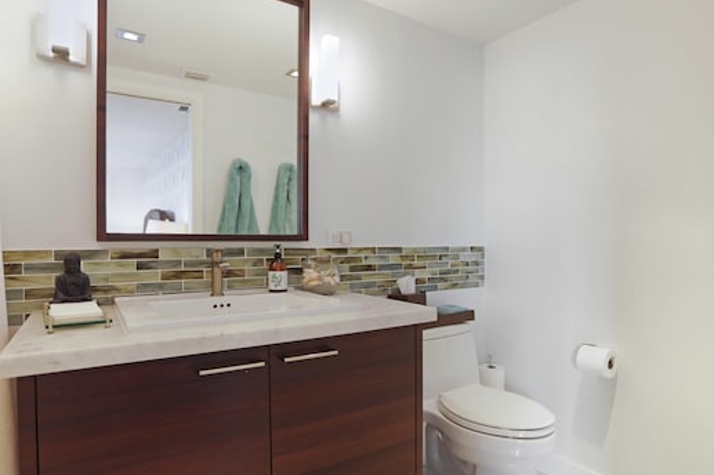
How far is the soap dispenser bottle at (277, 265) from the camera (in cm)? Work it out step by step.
Edge pixels: (277, 244), (277, 292)
Physical size ≈ 18.8 cm
Apparent size = 292 - 244 = 48 px
Focal length ≈ 450 px
Depth = focal length * physical size / apparent size = 450 * 18.8 / 48 = 176.2 cm
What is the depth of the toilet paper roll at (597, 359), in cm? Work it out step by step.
Edge pixels: (573, 355), (616, 367)
Physical size ≈ 18.8 cm
Apparent size = sqrt((616 - 573)^2 + (367 - 355)^2) = 45 px
Depth = focal length * physical size / apparent size = 450 * 18.8 / 45 = 188.0 cm
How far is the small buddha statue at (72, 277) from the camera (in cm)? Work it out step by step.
Edge pixels: (72, 251), (72, 302)
Physical size ≈ 15.4 cm
Apparent size = 302 - 251 = 51 px
Depth = focal length * physical size / apparent size = 450 * 15.4 / 51 = 135.9 cm
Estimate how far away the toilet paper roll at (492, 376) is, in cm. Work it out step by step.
Edge pixels: (479, 376), (505, 376)
Physical size ≈ 13.0 cm
Apparent size = 505 - 479 = 26 px
Depth = focal length * physical size / apparent size = 450 * 13.0 / 26 = 225.0 cm
